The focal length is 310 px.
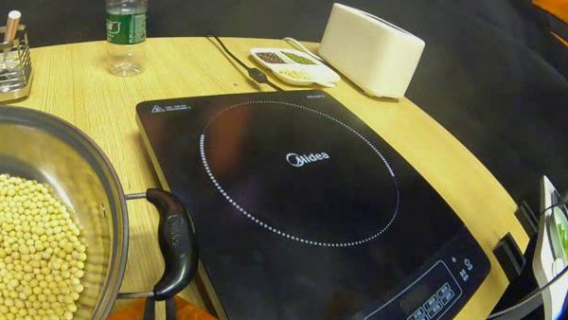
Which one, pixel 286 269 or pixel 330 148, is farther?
pixel 330 148

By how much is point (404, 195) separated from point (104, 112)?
36.8cm

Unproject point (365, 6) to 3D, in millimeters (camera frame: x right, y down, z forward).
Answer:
(314, -520, 830)

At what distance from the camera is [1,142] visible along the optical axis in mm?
176

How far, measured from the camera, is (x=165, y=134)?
0.251 m

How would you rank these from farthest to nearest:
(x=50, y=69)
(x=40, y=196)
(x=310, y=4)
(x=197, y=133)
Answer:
(x=310, y=4), (x=50, y=69), (x=197, y=133), (x=40, y=196)

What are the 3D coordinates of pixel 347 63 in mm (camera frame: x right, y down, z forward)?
(154, -225, 624)

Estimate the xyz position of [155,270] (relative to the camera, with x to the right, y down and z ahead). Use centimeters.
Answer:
(-9.0, 9.7, 20.1)

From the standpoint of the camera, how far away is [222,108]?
312 mm

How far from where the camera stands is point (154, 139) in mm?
241

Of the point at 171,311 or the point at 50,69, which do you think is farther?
the point at 50,69

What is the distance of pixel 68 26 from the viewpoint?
460mm

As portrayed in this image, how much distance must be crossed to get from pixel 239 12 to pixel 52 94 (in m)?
0.526

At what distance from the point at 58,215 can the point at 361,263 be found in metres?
0.241

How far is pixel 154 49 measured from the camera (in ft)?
1.706

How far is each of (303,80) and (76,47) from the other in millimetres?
444

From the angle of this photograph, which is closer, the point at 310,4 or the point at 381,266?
the point at 381,266

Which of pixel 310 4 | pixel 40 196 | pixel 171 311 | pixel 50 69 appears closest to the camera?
pixel 171 311

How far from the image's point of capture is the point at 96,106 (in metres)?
0.328

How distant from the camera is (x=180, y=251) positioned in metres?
0.143

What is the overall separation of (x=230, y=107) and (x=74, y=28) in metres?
0.475

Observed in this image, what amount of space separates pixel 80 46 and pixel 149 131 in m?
0.405

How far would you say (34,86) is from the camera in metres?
0.321
